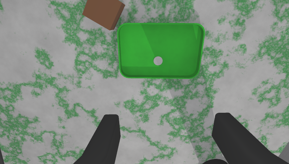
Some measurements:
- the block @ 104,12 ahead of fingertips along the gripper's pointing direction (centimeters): 20.4
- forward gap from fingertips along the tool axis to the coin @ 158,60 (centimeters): 23.4
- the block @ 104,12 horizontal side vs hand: left
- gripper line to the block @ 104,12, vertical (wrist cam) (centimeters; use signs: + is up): 8.0
